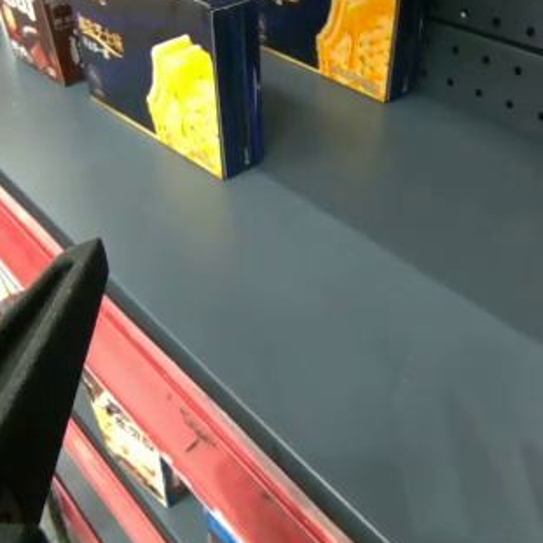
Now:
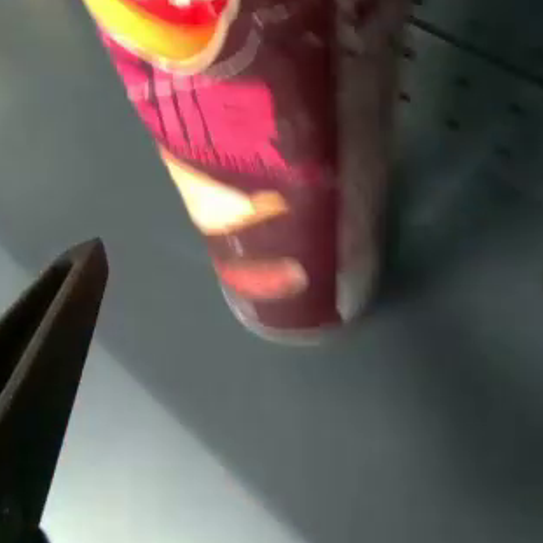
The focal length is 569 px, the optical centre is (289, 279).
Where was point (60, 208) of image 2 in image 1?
[372, 197]
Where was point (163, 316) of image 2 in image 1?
[498, 271]
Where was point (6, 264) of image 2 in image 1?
[337, 231]
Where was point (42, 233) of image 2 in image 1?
[363, 212]
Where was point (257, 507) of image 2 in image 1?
out of view
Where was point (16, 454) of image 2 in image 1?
on the gripper
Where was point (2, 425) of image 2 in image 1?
on the gripper
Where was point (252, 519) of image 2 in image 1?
out of view
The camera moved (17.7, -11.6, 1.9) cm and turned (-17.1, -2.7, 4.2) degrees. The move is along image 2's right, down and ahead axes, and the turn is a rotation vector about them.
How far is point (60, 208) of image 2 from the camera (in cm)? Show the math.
Same point in image 1: (372, 197)
Lens distortion: small
Without the rotation = (372, 197) rotated by (17.1, 2.7, -4.2) degrees = (396, 1)
Disparity in x = 396 - 60 = 336 px
Pixels from centre = 396 - 289 = 107 px
Depth = (focal length × move right - pixels from centre × move ahead) / disparity = (569 × 17.7 - 107 × 1.9) / 336 = (10071.3 - 203.3) / 336 = 9868 / 336 = 29.4 cm
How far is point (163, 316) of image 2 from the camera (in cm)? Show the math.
Same point in image 1: (498, 271)
Lens distortion: small
Without the rotation = (498, 271) rotated by (17.1, 2.7, -4.2) degrees = (534, 75)
Disparity in x = 534 - 163 = 371 px
Pixels from centre = 534 - 289 = 245 px
Depth = (focal length × move right - pixels from centre × move ahead) / disparity = (569 × 17.7 - 245 × 1.9) / 371 = (10071.3 - 465.5) / 371 = 9605.8 / 371 = 25.9 cm
